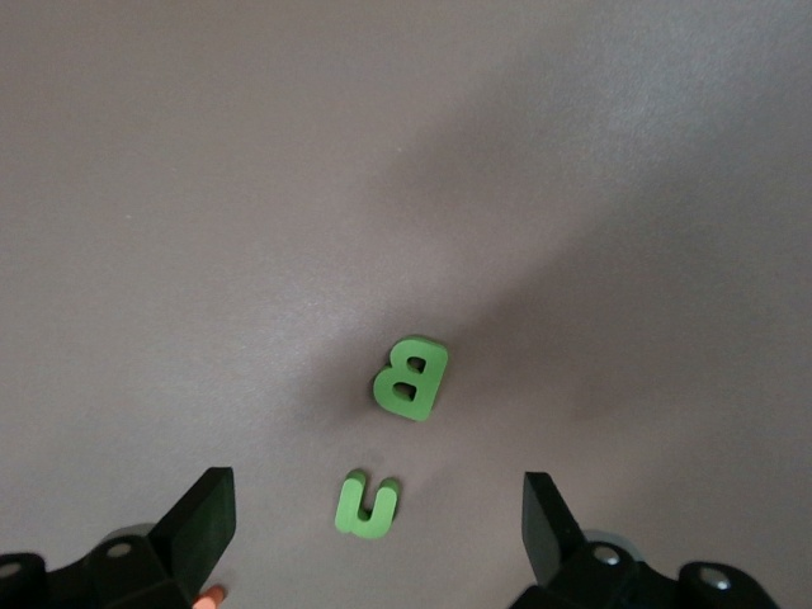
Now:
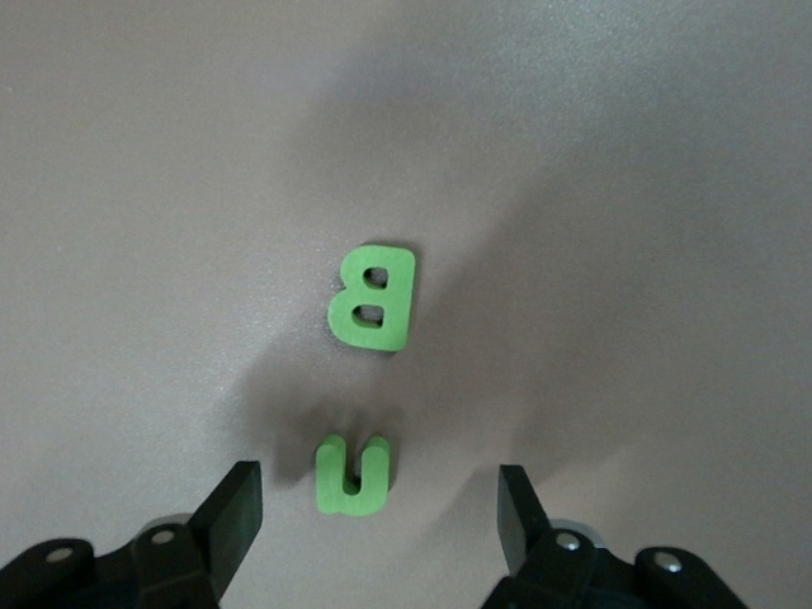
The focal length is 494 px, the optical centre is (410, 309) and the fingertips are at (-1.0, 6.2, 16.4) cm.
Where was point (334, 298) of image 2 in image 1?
[381, 373]
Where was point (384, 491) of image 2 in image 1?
[388, 521]
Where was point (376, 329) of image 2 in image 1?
[408, 401]
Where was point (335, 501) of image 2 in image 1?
[349, 524]
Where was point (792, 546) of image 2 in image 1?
out of view
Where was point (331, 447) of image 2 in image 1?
[354, 481]
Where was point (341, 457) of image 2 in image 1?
[361, 490]
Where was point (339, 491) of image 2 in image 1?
[354, 517]
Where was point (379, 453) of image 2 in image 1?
[390, 492]
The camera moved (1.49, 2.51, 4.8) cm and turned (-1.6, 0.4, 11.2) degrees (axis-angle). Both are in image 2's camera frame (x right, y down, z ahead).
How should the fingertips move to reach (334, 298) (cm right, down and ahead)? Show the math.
Match in image 1: (381, 373)
Lens distortion: small
With the camera's turn undone = (381, 373) rotated by (1.6, -0.4, -11.2) degrees = (389, 364)
Shift in y = 364 - 298 = 66 px
Pixels from centre = 364 - 309 = 55 px
Depth = (focal length * move down - pixels from centre * move ahead) / shift = (494 * 2.51 - 55 * 4.8) / 66 = (1239.94 - 264) / 66 = 975.94 / 66 = 14.8 cm
Right of the camera = (x - centre x) * depth / focal length = (334 - 410) * 14.8 / 494 = -2.3 cm
Down from the camera = (y - centre y) * depth / focal length = (298 - 309) * 14.8 / 494 = -0.3 cm
Offset = (right, down, depth) - fingertips = (-2.3, -0.3, 14.8) - (-1.0, 6.2, 16.4) = (-1.3, -6.5, -1.6) cm
If I closed now, would that point be between the fingertips? no
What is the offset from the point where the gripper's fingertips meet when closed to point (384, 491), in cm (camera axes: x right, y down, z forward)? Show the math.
Match in image 1: (388, 521)
Lens distortion: small
With the camera's turn undone = (388, 521) rotated by (1.6, -0.4, -11.2) degrees = (425, 506)
Shift in x = 425 - 384 = 41 px
Pixels from centre = 425 - 410 = 15 px
Depth = (focal length * move right - pixels from centre * move ahead) / shift = (494 * 1.49 - 15 * 4.8) / 41 = (736.06 - 72) / 41 = 664.06 / 41 = 16.2 cm
Right of the camera = (x - centre x) * depth / focal length = (384 - 410) * 16.2 / 494 = -0.9 cm
Down from the camera = (y - centre y) * depth / focal length = (491 - 309) * 16.2 / 494 = 6.0 cm
Offset = (right, down, depth) - fingertips = (-0.9, 6.0, 16.2) - (-1.0, 6.2, 16.4) = (0.1, -0.2, -0.2) cm
If I closed now, would that point be between the fingertips? yes
